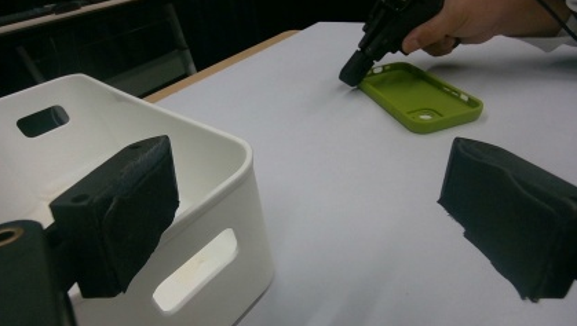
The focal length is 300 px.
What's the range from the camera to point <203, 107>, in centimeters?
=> It's 41.7 cm away.
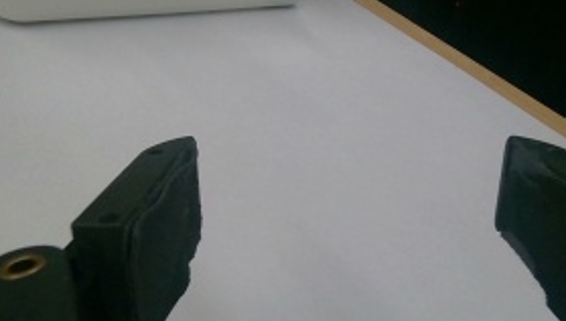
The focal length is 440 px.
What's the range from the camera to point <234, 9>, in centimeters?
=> It's 39.1 cm away.
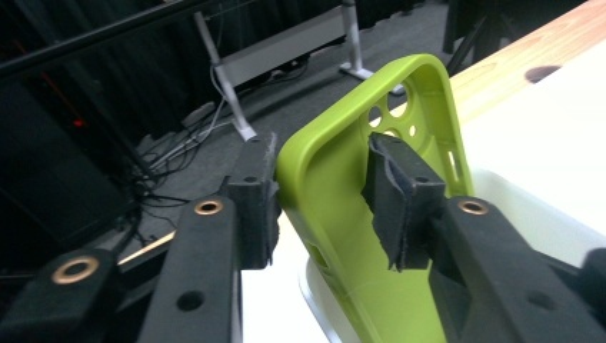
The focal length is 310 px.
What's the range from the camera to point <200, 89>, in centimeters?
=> It's 188.5 cm away.
